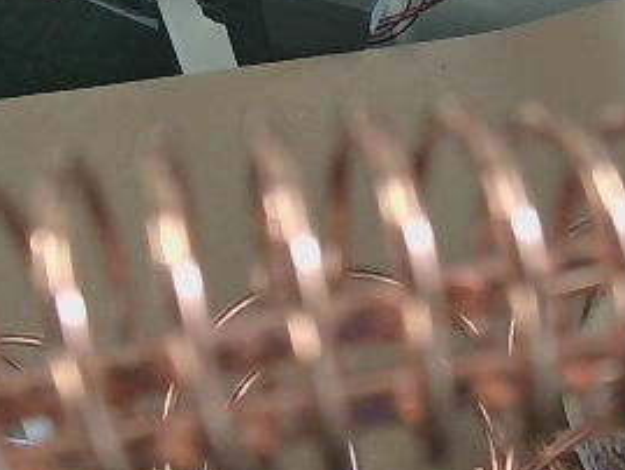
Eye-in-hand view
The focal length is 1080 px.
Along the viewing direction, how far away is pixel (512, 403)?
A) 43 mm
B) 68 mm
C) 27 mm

B)

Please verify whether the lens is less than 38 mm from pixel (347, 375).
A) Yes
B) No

B)

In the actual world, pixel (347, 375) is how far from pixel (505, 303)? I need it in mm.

12 mm

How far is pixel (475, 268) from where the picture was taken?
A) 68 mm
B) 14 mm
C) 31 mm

A)

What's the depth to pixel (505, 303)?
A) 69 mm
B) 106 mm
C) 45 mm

A)

